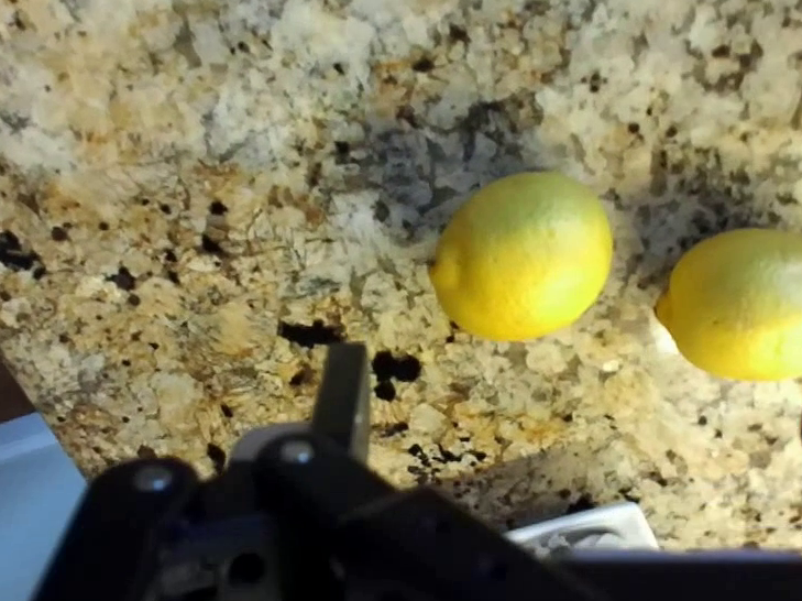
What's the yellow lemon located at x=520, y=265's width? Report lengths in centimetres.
6.7 cm.
